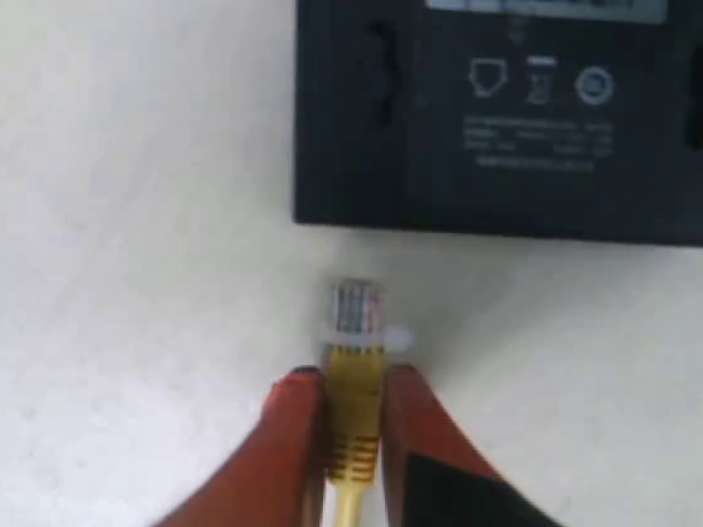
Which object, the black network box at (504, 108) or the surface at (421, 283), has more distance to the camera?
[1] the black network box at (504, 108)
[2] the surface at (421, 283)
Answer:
[2]
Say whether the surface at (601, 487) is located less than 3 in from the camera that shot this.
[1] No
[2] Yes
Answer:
[1]
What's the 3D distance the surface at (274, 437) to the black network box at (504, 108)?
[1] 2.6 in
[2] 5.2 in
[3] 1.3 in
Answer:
[1]
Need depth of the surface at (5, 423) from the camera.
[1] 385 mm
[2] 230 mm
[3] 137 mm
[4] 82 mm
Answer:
[3]
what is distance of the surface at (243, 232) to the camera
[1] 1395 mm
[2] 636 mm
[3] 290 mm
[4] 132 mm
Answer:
[4]
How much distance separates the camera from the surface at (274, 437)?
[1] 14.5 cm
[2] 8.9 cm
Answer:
[2]
